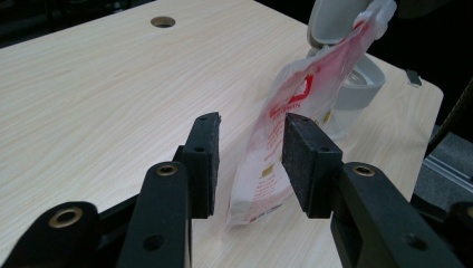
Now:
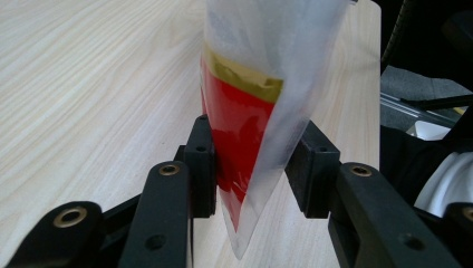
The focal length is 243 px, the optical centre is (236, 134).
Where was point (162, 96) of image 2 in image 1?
[244, 137]
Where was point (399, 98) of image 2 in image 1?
[470, 177]
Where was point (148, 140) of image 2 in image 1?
[231, 166]
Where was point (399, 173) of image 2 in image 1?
hidden
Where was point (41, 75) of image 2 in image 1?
[172, 106]
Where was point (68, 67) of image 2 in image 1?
[188, 103]
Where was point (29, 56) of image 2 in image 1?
[166, 91]
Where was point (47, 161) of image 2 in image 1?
hidden
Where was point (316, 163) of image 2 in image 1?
on the gripper
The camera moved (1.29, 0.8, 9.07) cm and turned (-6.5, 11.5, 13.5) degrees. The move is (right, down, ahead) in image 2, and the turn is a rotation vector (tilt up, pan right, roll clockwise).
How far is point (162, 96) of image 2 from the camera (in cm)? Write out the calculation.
In image 1: (244, 137)
Lens distortion: small
Corrected for the turn = (244, 137) rotated by (6.5, -11.5, -13.5) degrees = (192, 113)
Disparity in x = 192 − 162 = 30 px
Pixels from centre = 192 − 236 = -44 px
Depth = (focal length × move right − pixels from centre × move ahead) ÷ disparity = (243 × 1.29 − (-44) × 9.07) ÷ 30 = (313.47 − (-399.08)) ÷ 30 = 712.55 ÷ 30 = 23.8 cm
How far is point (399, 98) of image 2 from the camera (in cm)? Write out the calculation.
In image 1: (470, 177)
Lens distortion: small
Corrected for the turn = (470, 177) rotated by (6.5, -11.5, -13.5) degrees = (390, 103)
Disparity in x = 390 − 399 = -9 px, too small to triangulate
Estimated depth ≈ 125.4 cm
